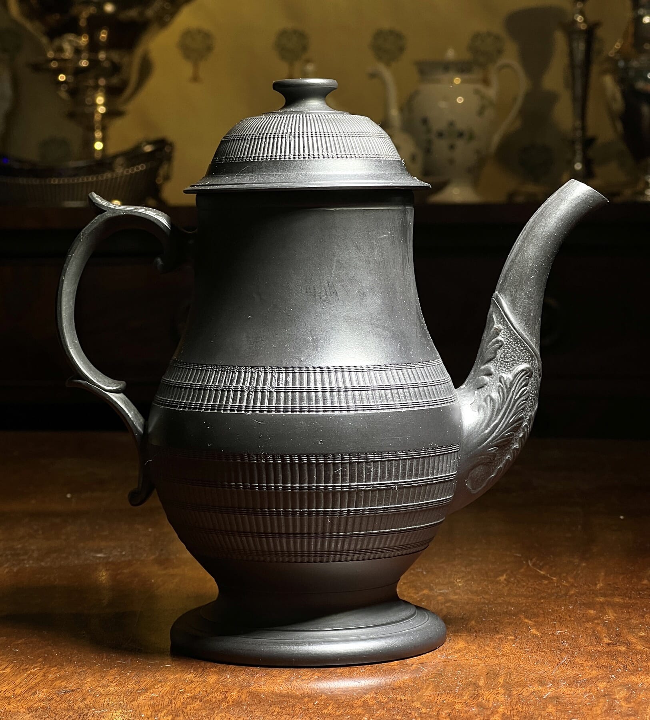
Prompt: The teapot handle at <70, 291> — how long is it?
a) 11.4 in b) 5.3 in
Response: b)

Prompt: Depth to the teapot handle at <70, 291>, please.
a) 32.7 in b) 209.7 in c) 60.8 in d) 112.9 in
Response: a)

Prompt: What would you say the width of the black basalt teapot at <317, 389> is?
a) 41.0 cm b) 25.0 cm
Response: b)

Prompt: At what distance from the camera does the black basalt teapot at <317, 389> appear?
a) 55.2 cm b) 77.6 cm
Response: b)

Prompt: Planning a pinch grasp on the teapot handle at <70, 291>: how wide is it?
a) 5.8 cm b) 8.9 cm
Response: a)

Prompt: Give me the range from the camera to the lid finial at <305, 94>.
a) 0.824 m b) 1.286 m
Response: a)

